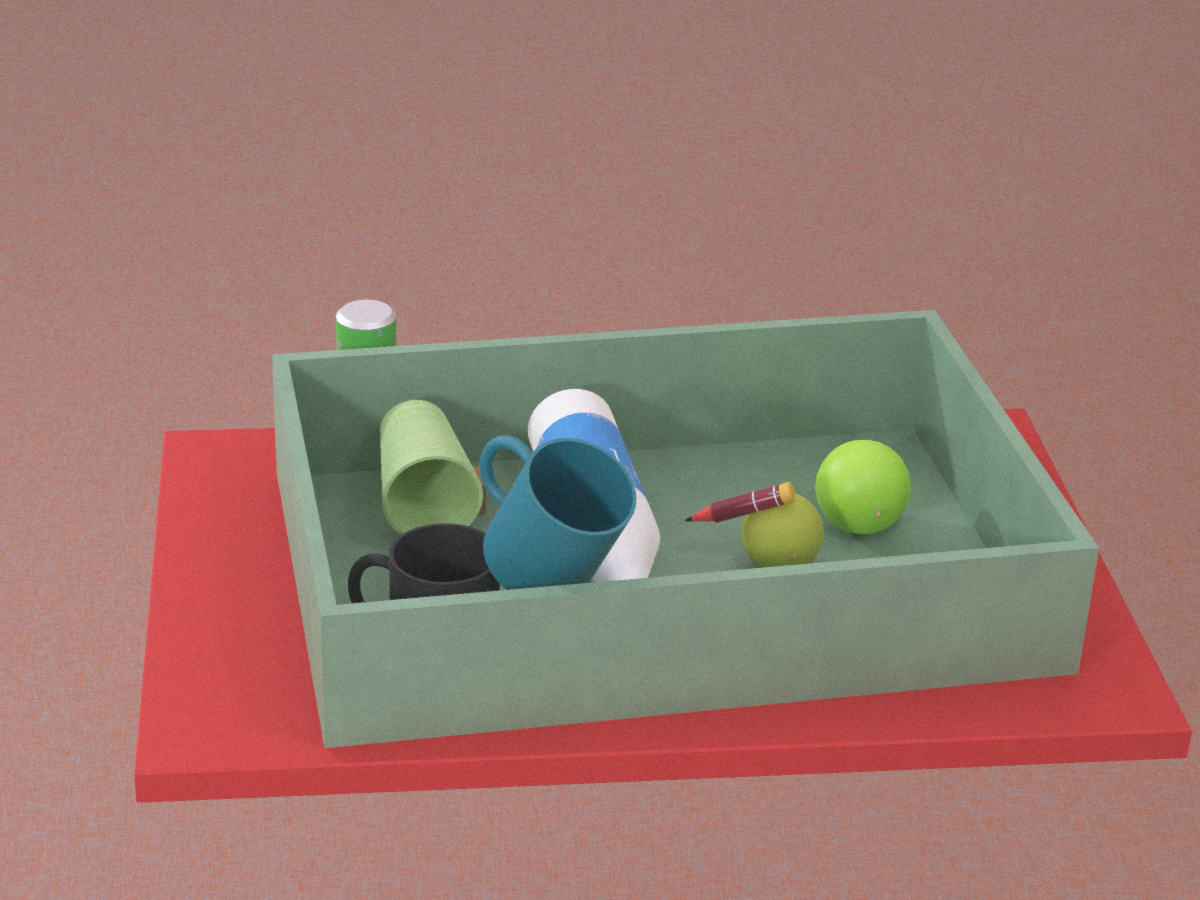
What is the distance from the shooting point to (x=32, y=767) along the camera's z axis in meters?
2.879

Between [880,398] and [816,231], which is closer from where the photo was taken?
[880,398]

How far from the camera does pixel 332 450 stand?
84.15 inches

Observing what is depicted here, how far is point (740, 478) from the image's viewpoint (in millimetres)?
2165

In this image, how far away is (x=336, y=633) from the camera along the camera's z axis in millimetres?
1767

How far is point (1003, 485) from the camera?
202.8cm

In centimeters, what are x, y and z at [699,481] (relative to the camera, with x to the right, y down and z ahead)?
(8.9, 2.8, 215.9)

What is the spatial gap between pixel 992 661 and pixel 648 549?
285 millimetres

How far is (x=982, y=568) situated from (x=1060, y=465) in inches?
68.83

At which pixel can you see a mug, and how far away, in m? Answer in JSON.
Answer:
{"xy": [569, 496], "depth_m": 1.877}

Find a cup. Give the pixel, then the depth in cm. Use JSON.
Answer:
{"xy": [426, 480], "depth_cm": 209.2}

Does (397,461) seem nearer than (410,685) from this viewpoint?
No

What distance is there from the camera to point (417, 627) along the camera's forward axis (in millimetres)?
1778

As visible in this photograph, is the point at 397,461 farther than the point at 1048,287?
No

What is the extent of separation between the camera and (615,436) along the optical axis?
80.77 inches

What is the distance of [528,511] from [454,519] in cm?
26.6

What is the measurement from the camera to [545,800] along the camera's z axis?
2.858 meters

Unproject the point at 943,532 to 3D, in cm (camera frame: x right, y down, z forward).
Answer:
(29.7, 7.1, 210.0)

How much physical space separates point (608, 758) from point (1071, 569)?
38.8 centimetres
